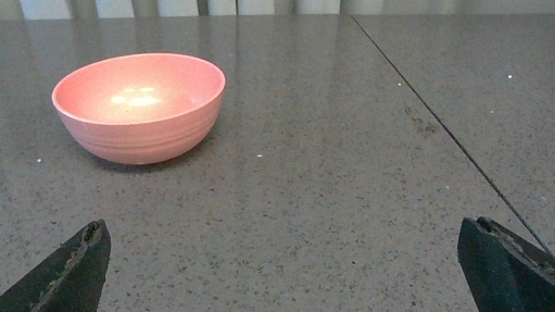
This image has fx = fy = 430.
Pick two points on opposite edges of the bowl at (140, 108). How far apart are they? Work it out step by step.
Real span ≈ 11.8 cm
Edges: (55, 109), (219, 109)
Apparent span = 219 - 55 = 164 px
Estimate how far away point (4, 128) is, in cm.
39.7
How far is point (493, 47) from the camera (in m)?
0.569
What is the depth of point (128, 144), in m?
0.300
